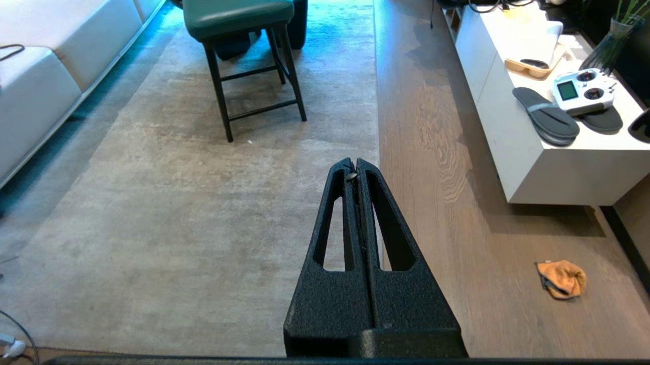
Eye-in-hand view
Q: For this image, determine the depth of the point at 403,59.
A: About 208.0 centimetres
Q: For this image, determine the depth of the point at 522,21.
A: About 149.9 centimetres
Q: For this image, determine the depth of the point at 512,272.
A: About 118.2 centimetres
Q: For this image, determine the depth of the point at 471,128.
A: About 166.3 centimetres
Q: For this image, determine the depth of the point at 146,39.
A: About 240.5 centimetres
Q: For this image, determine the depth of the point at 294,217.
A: About 137.2 centimetres
